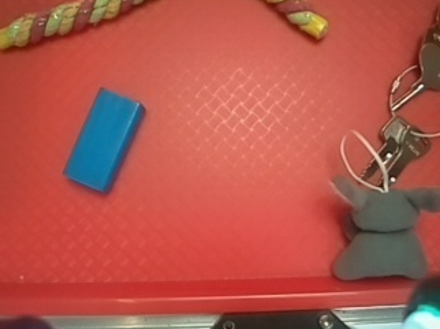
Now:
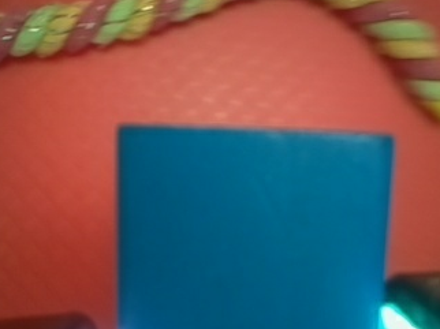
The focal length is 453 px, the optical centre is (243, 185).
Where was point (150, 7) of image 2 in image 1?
out of view
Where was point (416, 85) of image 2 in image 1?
[292, 17]
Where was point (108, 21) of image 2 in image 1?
[96, 7]
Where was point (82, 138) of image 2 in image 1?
[88, 79]
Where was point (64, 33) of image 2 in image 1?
[72, 17]
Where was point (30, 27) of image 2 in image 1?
[53, 16]
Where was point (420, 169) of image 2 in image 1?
[308, 73]
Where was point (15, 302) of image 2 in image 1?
[55, 182]
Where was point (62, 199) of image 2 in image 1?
[79, 117]
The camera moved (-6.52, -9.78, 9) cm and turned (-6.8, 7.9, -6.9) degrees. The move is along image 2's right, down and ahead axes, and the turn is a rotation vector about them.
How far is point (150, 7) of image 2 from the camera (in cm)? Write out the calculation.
In image 1: out of view, so can't triangulate
Estimated depth ≈ 16.4 cm
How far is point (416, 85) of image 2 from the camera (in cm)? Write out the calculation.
In image 1: (292, 17)
Lens distortion: small
With the camera's turn undone = (292, 17) rotated by (6.8, -7.9, 6.9) degrees = (254, -42)
Disparity in x = 254 − 416 = -162 px
Pixels from centre = 254 − 243 = 11 px
Depth = (focal length × move right − pixels from centre × move ahead) / disparity = (453 × (-6.52) − 11 × 9) / (-162) = (-2953.56 − 99) / (-162) = -3052.56 / (-162) = 18.8 cm
